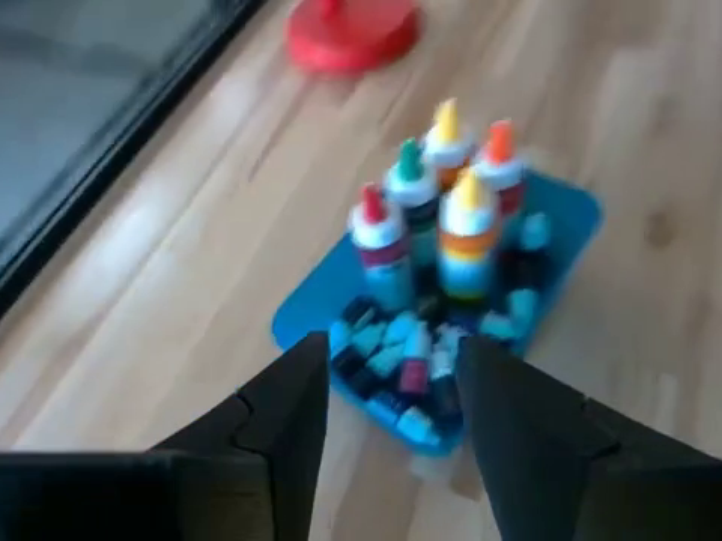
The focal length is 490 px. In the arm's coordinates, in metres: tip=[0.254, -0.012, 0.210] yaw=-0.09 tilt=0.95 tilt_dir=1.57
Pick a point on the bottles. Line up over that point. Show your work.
Bottles: at (447, 211)
Where the gripper would land: (422, 507)
Gap right in the picture: about 0.026 m
Gap up in the picture: about 0.142 m
Picture right, in the arm's axes = (cos(yaw), sin(yaw)) = (cos(-0.09), sin(-0.09)) = (0.996, -0.090)
Picture up, in the arm's axes = (-sin(yaw), cos(yaw)) = (0.090, 0.996)
Move = gap right * picture right + gap up * picture up = 0.026 * (0.996, -0.090) + 0.142 * (0.090, 0.996) = (0.039, 0.139) m
New position = tip + move = (0.254, -0.012) + (0.039, 0.139) = (0.293, 0.127) m
Distance to move = sqrt(0.039^2 + 0.139^2) = 0.144 m
Lined up already (within 0.02 m)? 0.144 >= 0.02, so no
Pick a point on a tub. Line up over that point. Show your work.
Tub: at (569, 226)
Where the gripper would land: (422, 507)
Gap right in the picture: about 0.106 m
Gap up in the picture: about 0.154 m
Picture right, in the arm's axes = (cos(yaw), sin(yaw)) = (cos(-0.09), sin(-0.09)) = (0.996, -0.090)
Picture up, in the arm's axes = (-sin(yaw), cos(yaw)) = (0.090, 0.996)
Move = gap right * picture right + gap up * picture up = 0.106 * (0.996, -0.090) + 0.154 * (0.090, 0.996) = (0.119, 0.144) m
New position = tip + move = (0.254, -0.012) + (0.119, 0.144) = (0.373, 0.132) m
Distance to move = sqrt(0.119^2 + 0.144^2) = 0.187 m
Lined up already (within 0.02 m)? 0.187 >= 0.02, so no
